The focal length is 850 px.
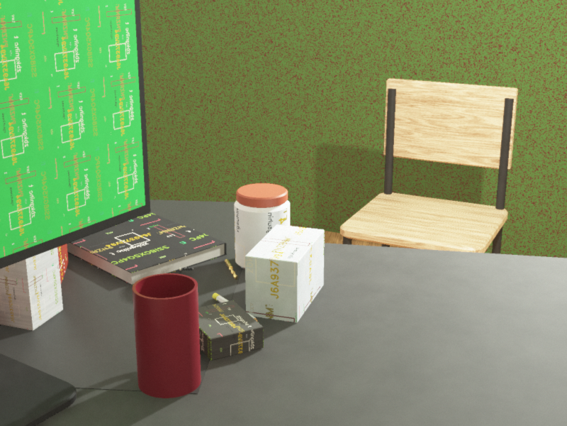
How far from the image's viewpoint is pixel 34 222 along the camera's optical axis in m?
0.89

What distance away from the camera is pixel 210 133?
13.158 feet

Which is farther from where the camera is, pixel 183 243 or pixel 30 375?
pixel 183 243

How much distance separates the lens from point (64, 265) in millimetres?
1200

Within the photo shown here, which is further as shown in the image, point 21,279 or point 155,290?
point 21,279

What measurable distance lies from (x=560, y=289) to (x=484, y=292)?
10.7cm

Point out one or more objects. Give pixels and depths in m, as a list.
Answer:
- mug (166, 334): 0.864 m
- box (284, 272): 1.041 m

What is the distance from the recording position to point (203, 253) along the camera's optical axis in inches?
48.92

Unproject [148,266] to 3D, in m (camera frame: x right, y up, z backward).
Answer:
(-0.187, -0.074, -1.177)

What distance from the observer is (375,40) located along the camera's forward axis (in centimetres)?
353.5

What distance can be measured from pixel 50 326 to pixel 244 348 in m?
0.25

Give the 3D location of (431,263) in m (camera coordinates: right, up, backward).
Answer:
(0.218, -0.073, -1.245)

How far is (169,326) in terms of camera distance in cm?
86.2

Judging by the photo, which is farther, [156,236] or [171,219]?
[171,219]

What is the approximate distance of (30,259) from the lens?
1012 millimetres

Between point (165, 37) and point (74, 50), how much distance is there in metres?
3.16

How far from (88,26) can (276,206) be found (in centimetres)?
39.3

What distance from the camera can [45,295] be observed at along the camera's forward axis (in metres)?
1.05
